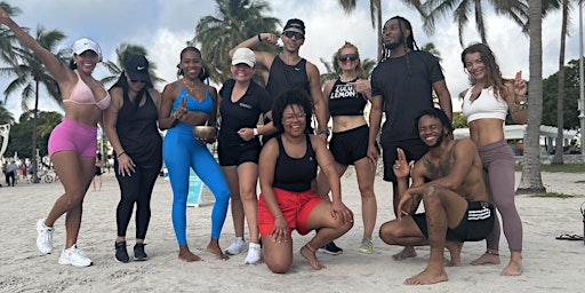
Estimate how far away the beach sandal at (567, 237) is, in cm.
564.5
